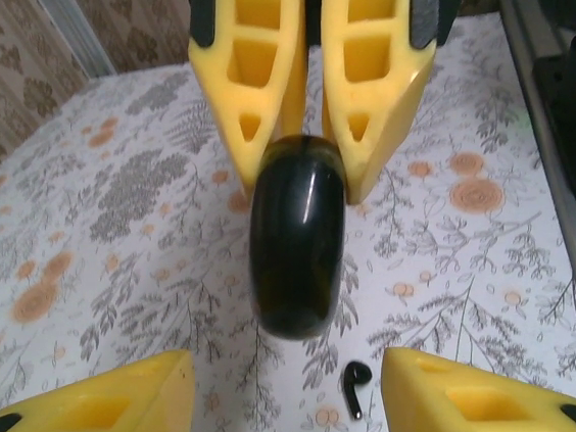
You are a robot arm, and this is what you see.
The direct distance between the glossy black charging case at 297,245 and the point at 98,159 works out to 0.520 meters.
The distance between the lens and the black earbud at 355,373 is 0.242 meters.
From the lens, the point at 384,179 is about 0.360 meters away.
